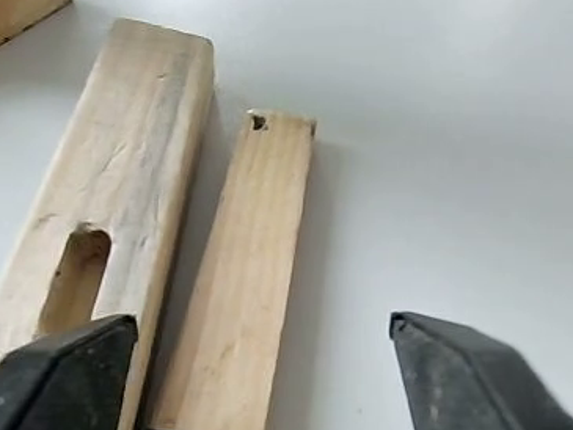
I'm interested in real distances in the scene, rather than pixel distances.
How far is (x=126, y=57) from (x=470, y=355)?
0.457 ft

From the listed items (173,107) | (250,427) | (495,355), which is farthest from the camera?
(173,107)

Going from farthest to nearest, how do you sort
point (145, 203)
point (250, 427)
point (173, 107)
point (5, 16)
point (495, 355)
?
1. point (5, 16)
2. point (173, 107)
3. point (145, 203)
4. point (250, 427)
5. point (495, 355)

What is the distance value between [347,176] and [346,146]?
14 millimetres

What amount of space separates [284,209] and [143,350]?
0.056 metres

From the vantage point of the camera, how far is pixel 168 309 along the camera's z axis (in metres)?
0.122

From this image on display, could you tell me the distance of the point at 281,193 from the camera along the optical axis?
14.1 cm

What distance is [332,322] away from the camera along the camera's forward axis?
0.121m

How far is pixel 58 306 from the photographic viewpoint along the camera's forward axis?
10.6 cm

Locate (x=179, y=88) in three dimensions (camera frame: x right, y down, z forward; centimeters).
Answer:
(-3.3, -3.8, 15.4)

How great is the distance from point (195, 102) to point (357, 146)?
0.180 feet

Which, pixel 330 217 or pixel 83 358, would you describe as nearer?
pixel 83 358

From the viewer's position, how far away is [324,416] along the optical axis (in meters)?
0.103

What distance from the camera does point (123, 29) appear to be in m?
0.170

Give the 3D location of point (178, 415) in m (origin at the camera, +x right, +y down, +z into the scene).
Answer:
(-0.023, 0.042, 0.096)

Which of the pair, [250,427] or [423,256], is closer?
[250,427]

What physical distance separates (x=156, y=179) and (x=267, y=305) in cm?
4.5

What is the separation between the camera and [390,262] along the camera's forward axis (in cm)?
13.6

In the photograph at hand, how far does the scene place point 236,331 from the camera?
0.110 meters

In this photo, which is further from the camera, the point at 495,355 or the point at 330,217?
the point at 330,217

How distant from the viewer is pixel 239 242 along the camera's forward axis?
128 mm

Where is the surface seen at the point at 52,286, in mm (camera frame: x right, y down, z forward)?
(-53, 16, 106)

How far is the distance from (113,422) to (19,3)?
18.0cm
